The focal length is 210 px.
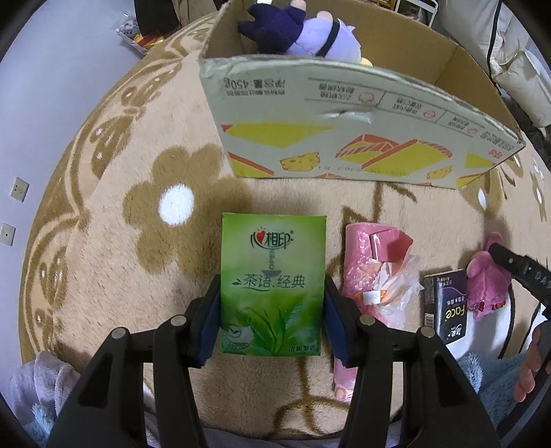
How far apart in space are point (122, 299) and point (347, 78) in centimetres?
21.3

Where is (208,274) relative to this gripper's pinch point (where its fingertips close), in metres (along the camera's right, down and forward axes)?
(-0.046, 0.001, 0.016)

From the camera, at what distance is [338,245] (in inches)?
6.15

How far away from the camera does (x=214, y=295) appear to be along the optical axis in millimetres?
90

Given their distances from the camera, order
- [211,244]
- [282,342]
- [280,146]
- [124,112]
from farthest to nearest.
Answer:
[124,112], [211,244], [280,146], [282,342]

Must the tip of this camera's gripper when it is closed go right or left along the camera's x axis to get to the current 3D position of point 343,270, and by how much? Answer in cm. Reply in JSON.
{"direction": "right", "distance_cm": 5.3}

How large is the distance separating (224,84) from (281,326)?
110 mm

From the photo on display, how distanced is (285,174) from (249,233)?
3.15 inches

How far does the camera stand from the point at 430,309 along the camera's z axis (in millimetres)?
131

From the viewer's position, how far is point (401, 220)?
0.16 meters

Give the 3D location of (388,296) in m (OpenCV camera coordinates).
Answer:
(0.078, 0.048, 0.122)

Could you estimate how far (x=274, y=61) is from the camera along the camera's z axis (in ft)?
0.21

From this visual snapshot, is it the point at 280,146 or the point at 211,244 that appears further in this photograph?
the point at 211,244

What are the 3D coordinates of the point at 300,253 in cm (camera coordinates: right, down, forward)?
(1.3, 1.3, 9.6)

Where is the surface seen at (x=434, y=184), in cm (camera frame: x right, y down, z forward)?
(16.2, -4.0, 16.4)

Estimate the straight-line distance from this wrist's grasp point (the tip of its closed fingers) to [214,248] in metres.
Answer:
0.05

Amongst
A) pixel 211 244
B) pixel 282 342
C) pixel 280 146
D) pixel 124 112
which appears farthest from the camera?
pixel 124 112

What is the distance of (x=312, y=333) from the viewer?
0.09 metres

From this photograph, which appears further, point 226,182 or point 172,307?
point 226,182

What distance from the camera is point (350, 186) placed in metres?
0.17

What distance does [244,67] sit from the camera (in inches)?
2.57

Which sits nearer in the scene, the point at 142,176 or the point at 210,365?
the point at 210,365

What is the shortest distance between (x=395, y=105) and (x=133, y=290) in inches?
8.57

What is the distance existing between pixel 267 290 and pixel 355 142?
0.10 m

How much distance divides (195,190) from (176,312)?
0.10 meters

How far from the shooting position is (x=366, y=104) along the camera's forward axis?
0.08 m

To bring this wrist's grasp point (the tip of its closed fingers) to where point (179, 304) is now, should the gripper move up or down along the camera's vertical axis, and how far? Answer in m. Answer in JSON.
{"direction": "down", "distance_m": 0.025}
